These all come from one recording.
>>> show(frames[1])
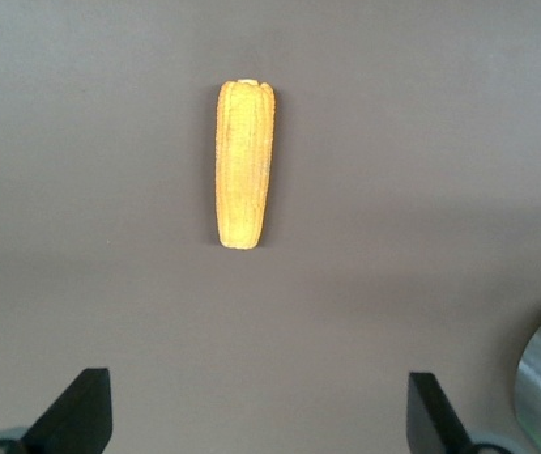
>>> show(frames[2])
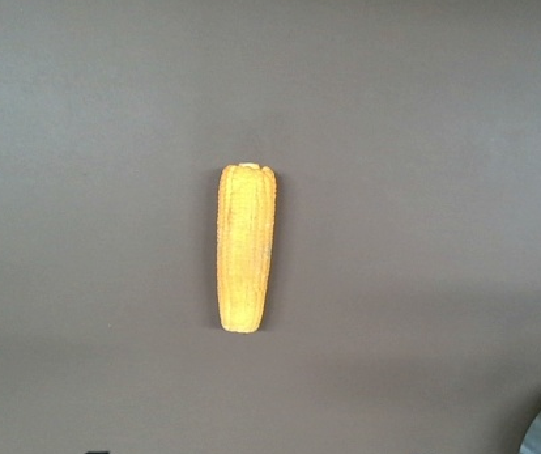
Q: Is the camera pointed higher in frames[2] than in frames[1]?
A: yes
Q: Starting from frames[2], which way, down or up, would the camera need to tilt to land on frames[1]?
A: down
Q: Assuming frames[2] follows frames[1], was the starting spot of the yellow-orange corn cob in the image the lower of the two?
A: no
